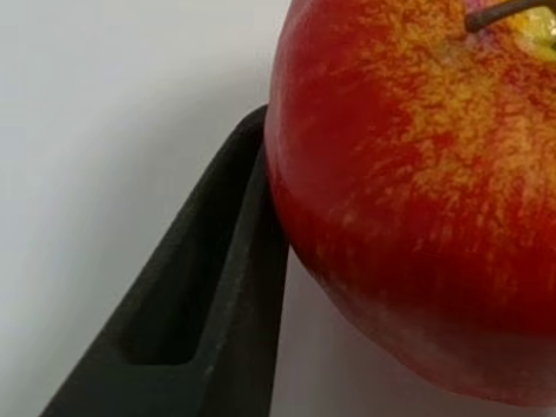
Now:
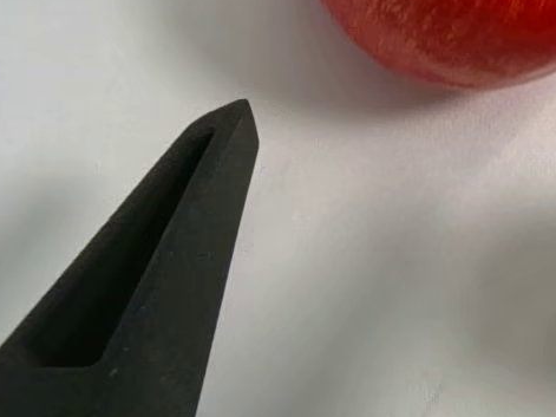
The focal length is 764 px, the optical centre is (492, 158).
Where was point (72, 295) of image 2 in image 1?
on the gripper
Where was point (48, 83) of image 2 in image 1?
out of view
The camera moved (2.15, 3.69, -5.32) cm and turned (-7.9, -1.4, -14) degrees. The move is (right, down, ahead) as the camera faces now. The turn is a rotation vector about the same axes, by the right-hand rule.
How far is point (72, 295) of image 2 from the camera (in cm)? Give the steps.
Same point in image 1: it moves with the camera, so can't triangulate
Depth by eye ≈ 8.2 cm
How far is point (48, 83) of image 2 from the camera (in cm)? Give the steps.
Same point in image 1: out of view, so can't triangulate
Depth by eye ≈ 17.2 cm
